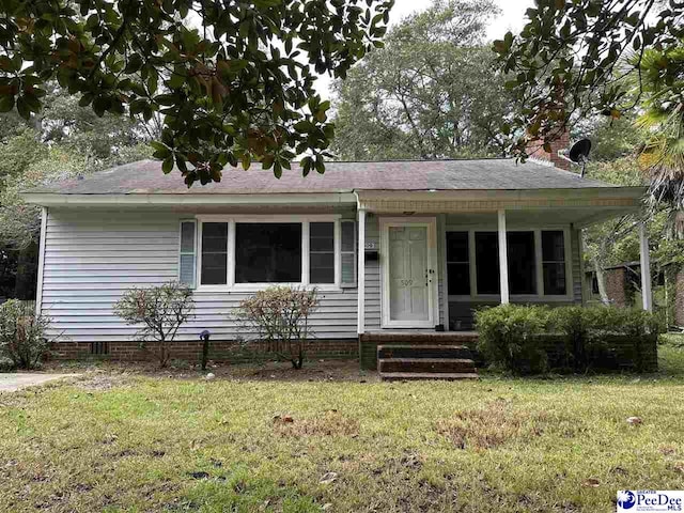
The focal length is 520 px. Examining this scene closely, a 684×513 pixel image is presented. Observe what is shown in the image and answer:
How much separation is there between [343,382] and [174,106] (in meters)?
5.00

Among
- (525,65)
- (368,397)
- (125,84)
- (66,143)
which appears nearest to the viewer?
(125,84)

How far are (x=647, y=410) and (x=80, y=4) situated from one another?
525cm

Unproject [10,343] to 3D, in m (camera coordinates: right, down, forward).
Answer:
(-5.11, 1.34, 7.99)

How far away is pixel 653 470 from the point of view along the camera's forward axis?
3.13m

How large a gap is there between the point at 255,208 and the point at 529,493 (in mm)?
6988

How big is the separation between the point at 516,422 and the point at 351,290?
5.05m

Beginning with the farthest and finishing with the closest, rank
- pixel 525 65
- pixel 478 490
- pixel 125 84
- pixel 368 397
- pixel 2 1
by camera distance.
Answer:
pixel 368 397
pixel 525 65
pixel 478 490
pixel 125 84
pixel 2 1

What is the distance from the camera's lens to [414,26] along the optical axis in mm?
24109

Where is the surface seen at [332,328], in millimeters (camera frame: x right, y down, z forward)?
(-159, 1263, 9086)

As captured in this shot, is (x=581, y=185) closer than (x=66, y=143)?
Yes

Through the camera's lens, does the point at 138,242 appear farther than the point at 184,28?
Yes

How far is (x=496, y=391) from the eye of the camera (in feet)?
19.3

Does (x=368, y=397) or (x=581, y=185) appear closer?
(x=368, y=397)

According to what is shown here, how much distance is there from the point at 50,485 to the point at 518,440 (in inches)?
121

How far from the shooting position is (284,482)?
9.95ft

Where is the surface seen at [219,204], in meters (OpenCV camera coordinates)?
(-2.04, -0.86, 8.66)

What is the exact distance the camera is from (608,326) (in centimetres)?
729

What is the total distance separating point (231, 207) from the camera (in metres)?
8.97

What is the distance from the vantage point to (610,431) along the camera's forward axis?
13.2 ft

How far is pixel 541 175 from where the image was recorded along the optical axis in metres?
10.1

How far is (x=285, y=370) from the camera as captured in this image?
25.2ft

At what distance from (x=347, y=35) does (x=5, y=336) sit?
756 centimetres
